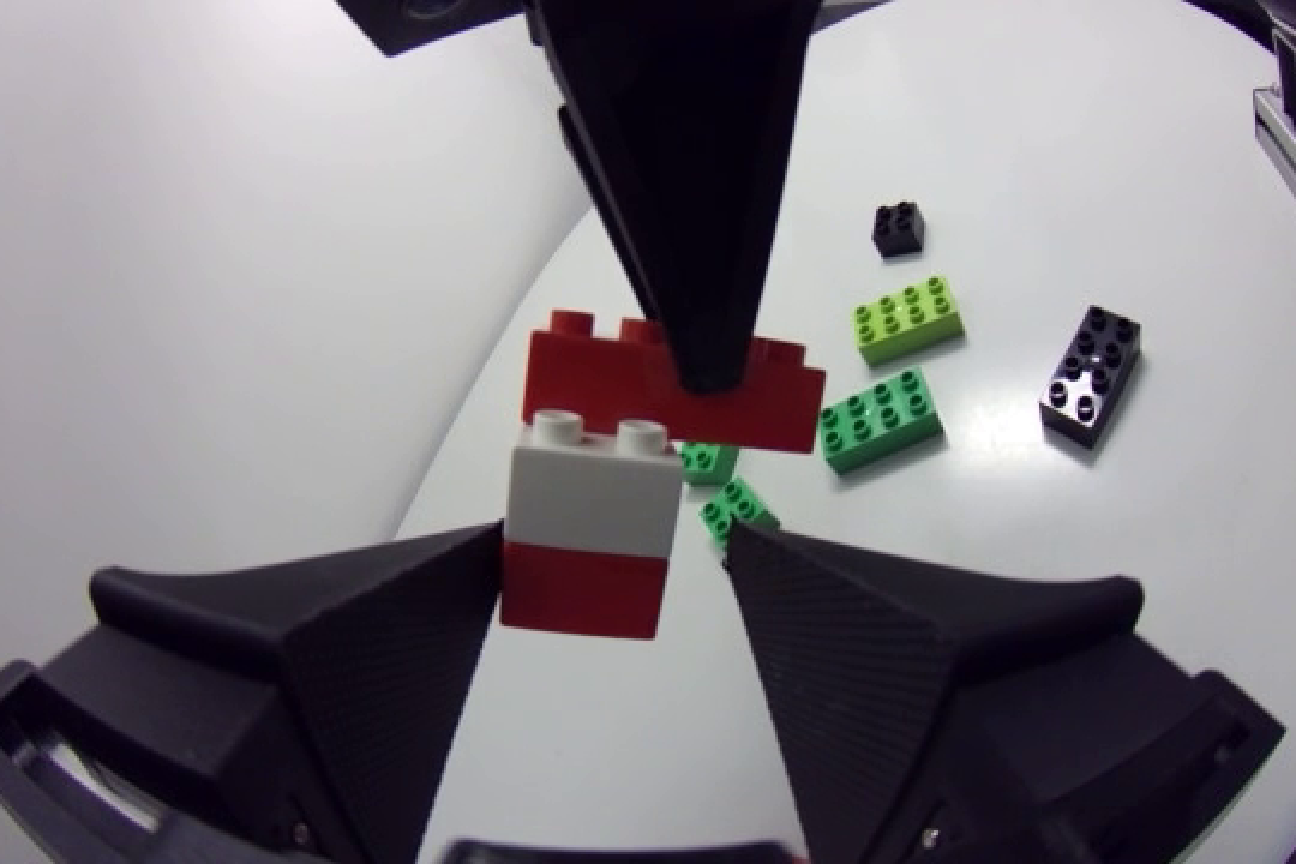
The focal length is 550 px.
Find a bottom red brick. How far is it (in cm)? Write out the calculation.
Pixel: (572, 591)
Opposite edges: (502, 584), (660, 600)
Size in the image = sqrt((660 - 502)^2 + (600 - 584)^2) = 159 px
True size: about 3.1 cm
Distance = focal length * true size / size in the image = 550 * 3.1 / 159 = 10.7 cm
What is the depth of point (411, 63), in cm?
70.3
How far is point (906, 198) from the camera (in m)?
0.349
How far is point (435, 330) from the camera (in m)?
0.715
